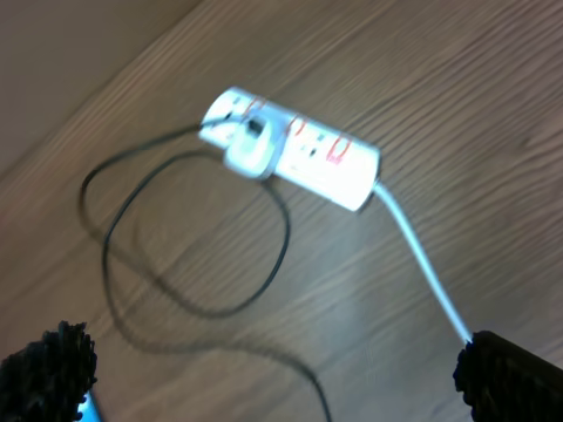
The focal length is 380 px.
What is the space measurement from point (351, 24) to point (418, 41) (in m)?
0.078

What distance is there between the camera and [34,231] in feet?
1.739

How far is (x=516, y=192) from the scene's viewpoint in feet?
1.212

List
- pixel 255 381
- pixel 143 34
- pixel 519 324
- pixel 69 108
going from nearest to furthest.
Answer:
pixel 519 324 < pixel 255 381 < pixel 143 34 < pixel 69 108

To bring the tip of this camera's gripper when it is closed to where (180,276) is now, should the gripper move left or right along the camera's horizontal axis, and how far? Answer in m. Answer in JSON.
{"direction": "left", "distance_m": 0.123}

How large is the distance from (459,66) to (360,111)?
111 millimetres

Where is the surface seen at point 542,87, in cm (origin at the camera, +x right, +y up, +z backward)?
(26.0, 12.3, -37.1)

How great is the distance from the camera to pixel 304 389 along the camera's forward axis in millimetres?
408

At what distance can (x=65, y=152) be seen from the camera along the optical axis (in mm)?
528

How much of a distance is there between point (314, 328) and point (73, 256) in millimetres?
335

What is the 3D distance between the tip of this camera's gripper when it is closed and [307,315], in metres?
0.331

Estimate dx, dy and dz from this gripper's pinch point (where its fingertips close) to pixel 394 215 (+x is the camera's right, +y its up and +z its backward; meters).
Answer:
(0.118, 0.030, -0.304)

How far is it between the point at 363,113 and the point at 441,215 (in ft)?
0.452

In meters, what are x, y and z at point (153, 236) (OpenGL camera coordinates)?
(-0.160, -0.031, -0.476)

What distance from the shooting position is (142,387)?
462mm

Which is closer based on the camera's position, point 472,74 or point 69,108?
point 472,74

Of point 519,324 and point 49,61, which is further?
point 49,61

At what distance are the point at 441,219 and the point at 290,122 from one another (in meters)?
0.189

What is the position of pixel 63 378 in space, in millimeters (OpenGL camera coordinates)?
(-47, -36, -82)

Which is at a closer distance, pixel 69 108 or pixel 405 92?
pixel 405 92

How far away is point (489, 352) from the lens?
0.086 m

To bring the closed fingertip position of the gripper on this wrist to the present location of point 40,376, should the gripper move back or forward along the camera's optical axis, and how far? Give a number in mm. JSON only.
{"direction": "back", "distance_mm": 21}

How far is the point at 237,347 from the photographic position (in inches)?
17.05

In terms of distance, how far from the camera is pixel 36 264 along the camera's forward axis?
0.524 metres

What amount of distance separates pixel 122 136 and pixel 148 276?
0.187m

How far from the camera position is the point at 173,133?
0.482 metres

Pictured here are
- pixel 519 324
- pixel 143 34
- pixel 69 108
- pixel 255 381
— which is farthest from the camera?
pixel 69 108
